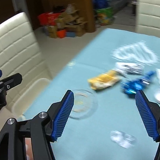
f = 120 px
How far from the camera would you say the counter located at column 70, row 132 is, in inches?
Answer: Around 9.7 inches
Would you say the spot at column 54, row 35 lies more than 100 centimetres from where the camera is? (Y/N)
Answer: Y
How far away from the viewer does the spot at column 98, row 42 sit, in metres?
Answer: Around 0.478 metres
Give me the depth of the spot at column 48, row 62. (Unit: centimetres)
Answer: Around 182.1 centimetres
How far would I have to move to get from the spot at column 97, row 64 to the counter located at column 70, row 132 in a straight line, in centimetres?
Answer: Around 23.2 centimetres
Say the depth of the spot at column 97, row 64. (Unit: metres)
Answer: Around 0.380 metres
